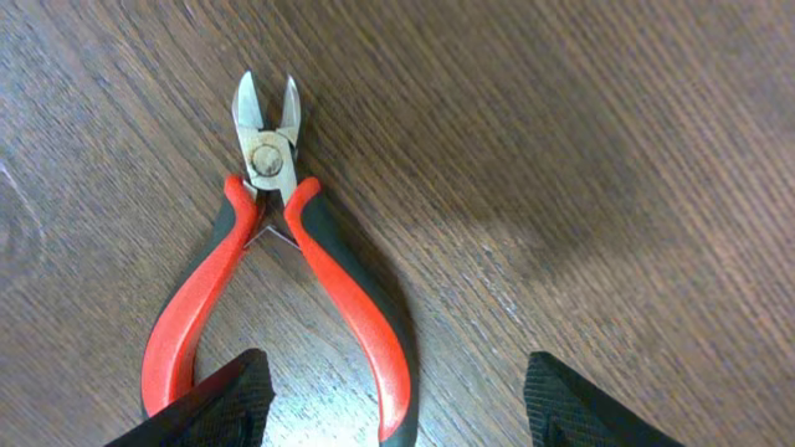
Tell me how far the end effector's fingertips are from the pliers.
I estimate 1.9 cm.
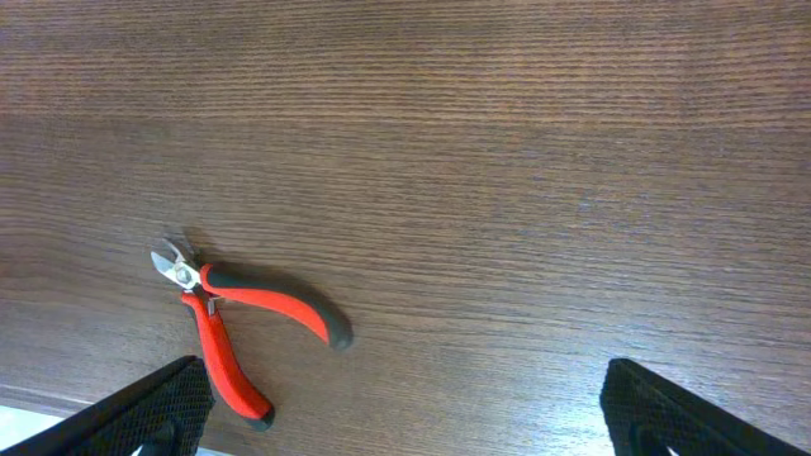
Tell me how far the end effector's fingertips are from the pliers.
I estimate 14.6 cm.
